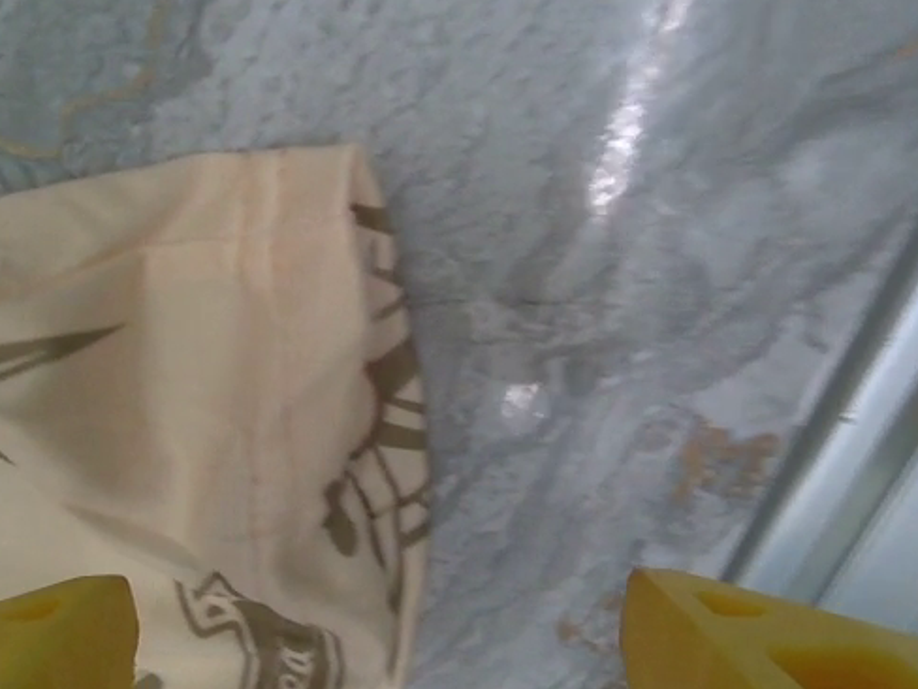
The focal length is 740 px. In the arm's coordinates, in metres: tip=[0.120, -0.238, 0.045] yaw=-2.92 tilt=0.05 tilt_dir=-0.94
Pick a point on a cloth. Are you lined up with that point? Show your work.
Cloth: pixel (143, 373)
Going straight down, the gripper lands at: (379, 466)
Error right in the picture ≈ -0.038 m
Error up in the picture ≈ 0.018 m
Picture right, in the arm's axes = (cos(yaw), sin(yaw)) = (cos(-2.92), sin(-2.92)) = (-0.976, -0.220)
Picture up, in the arm's axes = (-sin(yaw), cos(yaw)) = (0.220, -0.976)
Move = error right × picture right + error up × picture up = -0.038 × (-0.976, -0.220) + 0.018 × (0.220, -0.976) = (0.041, -0.009) m
Target = tip + move = (0.120, -0.238) + (0.041, -0.009) = (0.161, -0.247) m
Distance to move = √(0.041² + (-0.009)²) = 0.042 m
Lined up (within 0.02 m)? 0.042 ≥ 0.02, so no
